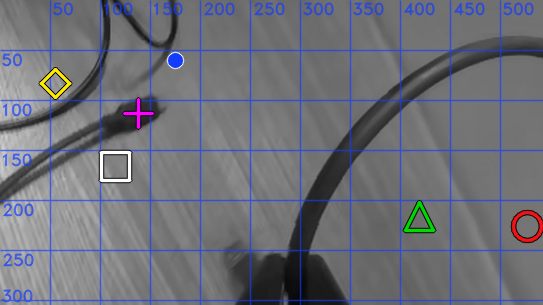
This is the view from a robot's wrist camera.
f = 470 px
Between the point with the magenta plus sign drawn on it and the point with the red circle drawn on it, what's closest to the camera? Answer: point with the magenta plus sign drawn on it
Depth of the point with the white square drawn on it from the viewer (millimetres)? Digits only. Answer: 255
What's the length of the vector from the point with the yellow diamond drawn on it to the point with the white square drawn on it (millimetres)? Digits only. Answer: 54
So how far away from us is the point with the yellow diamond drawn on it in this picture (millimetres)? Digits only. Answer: 251
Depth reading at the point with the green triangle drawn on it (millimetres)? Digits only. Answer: 359
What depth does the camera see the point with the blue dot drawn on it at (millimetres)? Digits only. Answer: 293
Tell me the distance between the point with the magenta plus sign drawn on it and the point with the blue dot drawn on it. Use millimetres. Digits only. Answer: 48
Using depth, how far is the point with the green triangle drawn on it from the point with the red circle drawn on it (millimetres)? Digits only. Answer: 90
